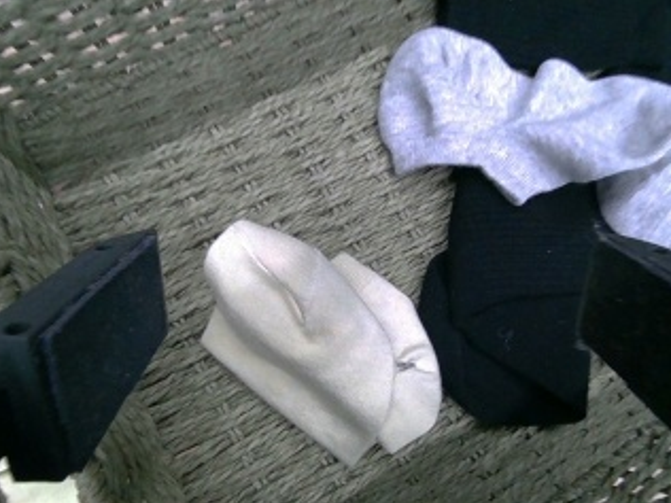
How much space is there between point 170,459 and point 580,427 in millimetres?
174

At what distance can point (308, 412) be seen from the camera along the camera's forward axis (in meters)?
0.178

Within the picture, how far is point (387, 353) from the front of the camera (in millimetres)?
166

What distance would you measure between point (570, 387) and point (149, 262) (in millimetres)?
170

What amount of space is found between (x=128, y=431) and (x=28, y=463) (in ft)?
0.334

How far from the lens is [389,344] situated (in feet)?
0.555

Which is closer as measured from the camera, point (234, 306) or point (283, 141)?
point (234, 306)

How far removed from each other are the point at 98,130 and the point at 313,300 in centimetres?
12.7

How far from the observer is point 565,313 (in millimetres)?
193

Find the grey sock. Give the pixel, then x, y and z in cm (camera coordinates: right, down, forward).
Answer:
[531,113], at (8.3, -5.8, 19.3)

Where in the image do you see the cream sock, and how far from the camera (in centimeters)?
(317, 338), 15.7 centimeters

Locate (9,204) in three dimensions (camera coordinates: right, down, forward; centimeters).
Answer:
(-11.0, -1.6, 15.5)

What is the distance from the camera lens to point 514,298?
0.629 feet

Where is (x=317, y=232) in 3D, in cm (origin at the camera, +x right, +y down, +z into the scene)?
(-0.8, -0.8, 20.3)

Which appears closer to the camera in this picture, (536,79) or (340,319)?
(340,319)

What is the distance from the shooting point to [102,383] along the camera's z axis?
0.248 ft

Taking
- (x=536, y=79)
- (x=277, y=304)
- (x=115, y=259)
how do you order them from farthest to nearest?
(x=536, y=79), (x=277, y=304), (x=115, y=259)

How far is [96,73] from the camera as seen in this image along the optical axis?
0.643ft

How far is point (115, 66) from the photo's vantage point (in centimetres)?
19.8
